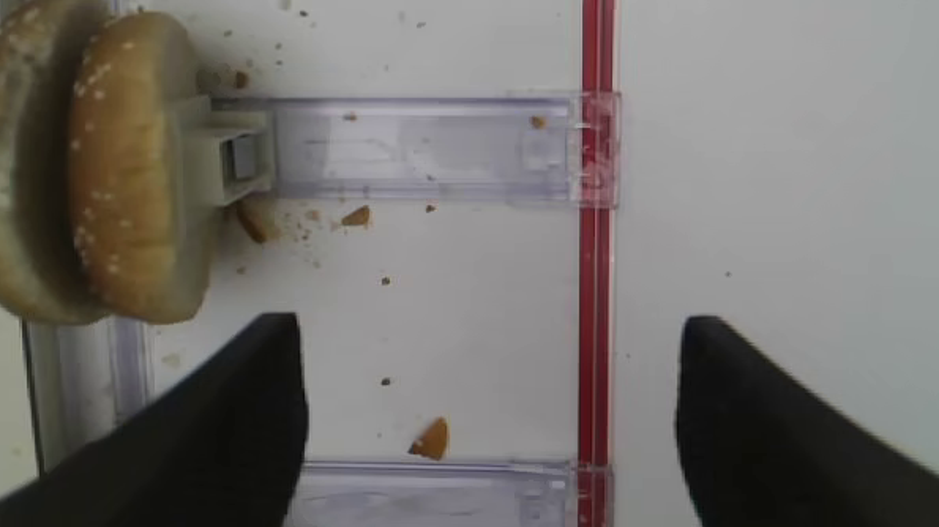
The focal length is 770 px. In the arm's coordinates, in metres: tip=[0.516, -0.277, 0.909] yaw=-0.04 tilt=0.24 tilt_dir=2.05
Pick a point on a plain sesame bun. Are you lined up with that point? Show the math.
Plain sesame bun: at (35, 276)
Going straight down, the gripper lands at: (539, 187)
Error right in the image ~ -0.114 m
Error up in the image ~ -0.007 m
Image right, in the arm's axes = (cos(yaw), sin(yaw)) = (cos(-0.04), sin(-0.04)) = (0.999, -0.040)
Image up, in the arm's axes = (-sin(yaw), cos(yaw)) = (0.040, 0.999)
Move = error right * image right + error up * image up = -0.114 * (0.999, -0.040) + (-0.007) * (0.040, 0.999) = (-0.114, -0.002) m
Goal = tip + move = (0.516, -0.277) + (-0.114, -0.002) = (0.402, -0.279) m
Distance to move = sqrt((-0.114)**2 + (-0.002)**2) = 0.114 m
Lined up (within 0.02 m)? 0.114 >= 0.02, so no
